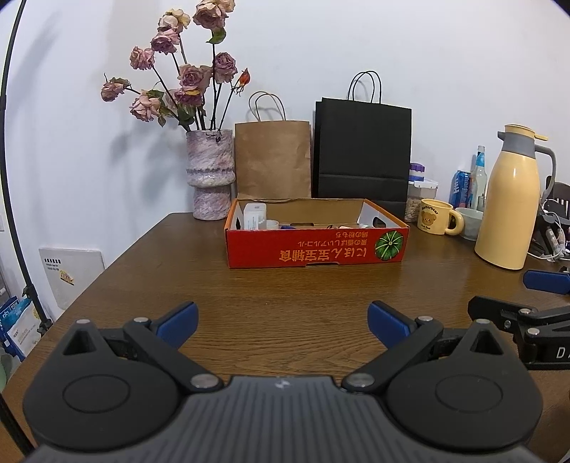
Prompt: 81 cm: is the yellow thermos jug @ column 509, row 199 farther than that from the camera?
(1) No
(2) Yes
Response: 1

Prompt: Camera distance of the yellow bear mug @ column 436, row 221?
(1) 130 cm
(2) 62 cm
(3) 274 cm
Response: 2

Prompt: Which of these two is further from the camera: the red cardboard box @ column 317, row 249, the black paper bag @ column 362, row 150?
(1) the black paper bag
(2) the red cardboard box
Response: 1

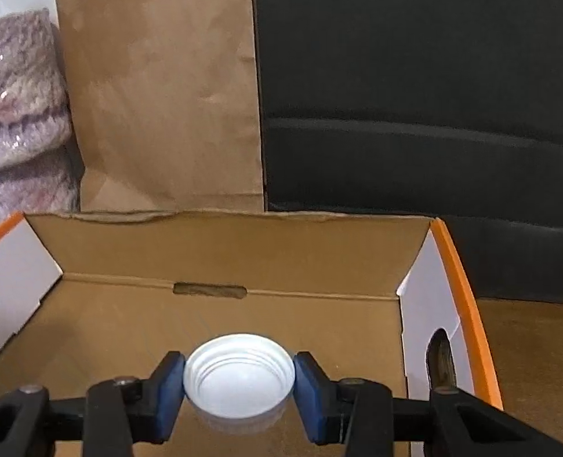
Prompt: 45 cm: is the spot at column 447, row 219 farther than that from the camera?
(1) Yes
(2) No
Response: 2

Prompt: Camera distance of the white plastic lid @ column 238, row 377?
(1) 7 cm
(2) 12 cm
Response: 2

Prompt: Which of these two is further from the camera: the spot at column 537, row 337, the spot at column 24, row 52?
(1) the spot at column 537, row 337
(2) the spot at column 24, row 52
Response: 2

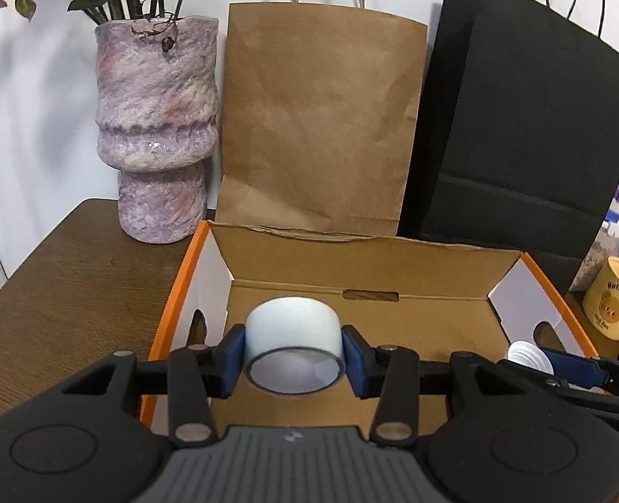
Prompt: 13 cm: is the empty orange-edged cardboard box @ column 389, row 262 farther than that from the camera?
(1) No
(2) Yes
Response: 2

Prompt: Camera distance of the white tape roll @ column 294, row 346?
(1) 36 cm
(2) 12 cm
(3) 18 cm
(4) 25 cm
Response: 2

Prompt: Which of these two is further from the camera: the spot at column 445, row 127, the spot at column 232, row 421?
(1) the spot at column 445, row 127
(2) the spot at column 232, row 421
Response: 1

